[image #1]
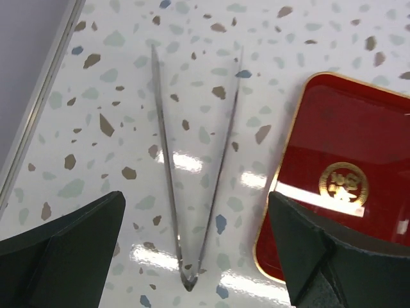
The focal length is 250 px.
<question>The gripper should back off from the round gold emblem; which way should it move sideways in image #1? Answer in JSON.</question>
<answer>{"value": "left"}</answer>
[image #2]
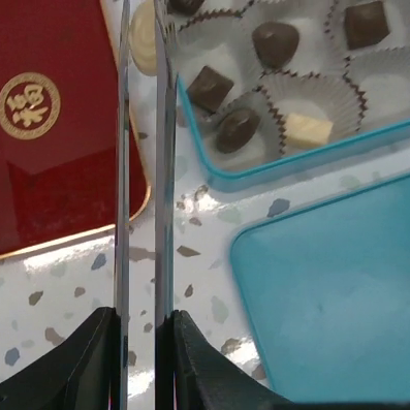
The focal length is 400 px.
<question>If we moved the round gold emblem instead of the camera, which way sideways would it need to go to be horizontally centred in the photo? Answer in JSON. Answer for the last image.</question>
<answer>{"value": "right"}</answer>
